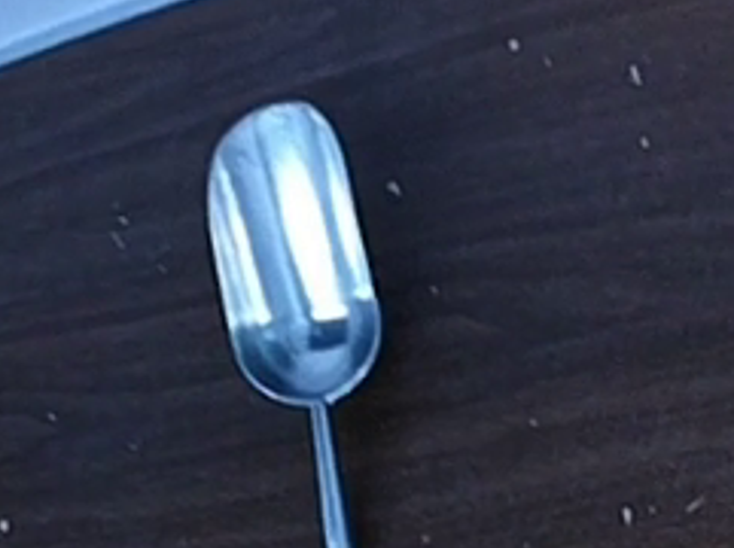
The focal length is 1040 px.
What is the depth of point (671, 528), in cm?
33.3
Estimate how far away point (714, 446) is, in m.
0.339
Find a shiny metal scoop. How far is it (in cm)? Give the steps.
Pixel: (299, 299)
Endpoints: (238, 360), (378, 327)
Size in the image = √((378 − 238)² + (360 − 327)²) = 144 px
Actual size ≈ 5.4 cm
Depth = focal length × actual size ÷ size in the image = 1040 × 5.4 ÷ 144 = 39.0 cm
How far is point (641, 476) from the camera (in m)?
0.344
